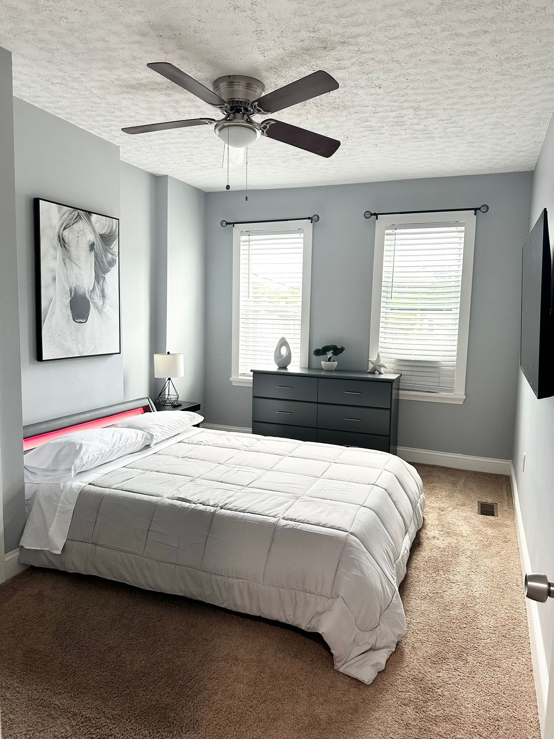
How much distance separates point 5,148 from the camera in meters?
2.57

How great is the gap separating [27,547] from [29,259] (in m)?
1.76

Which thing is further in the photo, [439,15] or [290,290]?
[290,290]

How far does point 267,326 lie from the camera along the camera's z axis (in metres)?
5.48

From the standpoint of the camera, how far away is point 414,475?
11.5 ft

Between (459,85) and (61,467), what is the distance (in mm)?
3111

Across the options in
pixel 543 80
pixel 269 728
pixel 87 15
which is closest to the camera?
pixel 269 728

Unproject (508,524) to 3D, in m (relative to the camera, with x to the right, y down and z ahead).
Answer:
(1.64, 1.10, 3.56)

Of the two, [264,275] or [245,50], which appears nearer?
[245,50]

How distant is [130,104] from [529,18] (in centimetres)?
222

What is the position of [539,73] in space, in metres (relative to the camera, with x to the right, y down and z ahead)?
(1.35, -1.52, 2.59)

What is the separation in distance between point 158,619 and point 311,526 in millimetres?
859

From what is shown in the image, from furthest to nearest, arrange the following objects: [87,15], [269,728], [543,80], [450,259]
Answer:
[450,259] → [543,80] → [87,15] → [269,728]

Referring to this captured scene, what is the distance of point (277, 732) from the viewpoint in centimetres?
178

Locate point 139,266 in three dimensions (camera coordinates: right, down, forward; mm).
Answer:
(-1280, -955, 4672)

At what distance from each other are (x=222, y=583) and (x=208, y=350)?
365 centimetres

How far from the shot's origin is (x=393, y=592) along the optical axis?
2307 millimetres

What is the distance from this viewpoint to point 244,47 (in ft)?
7.89

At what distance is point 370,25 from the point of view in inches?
86.4

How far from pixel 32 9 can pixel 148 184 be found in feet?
8.62

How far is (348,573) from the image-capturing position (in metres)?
2.19

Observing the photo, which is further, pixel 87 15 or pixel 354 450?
pixel 354 450

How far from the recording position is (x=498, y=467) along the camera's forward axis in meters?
4.66
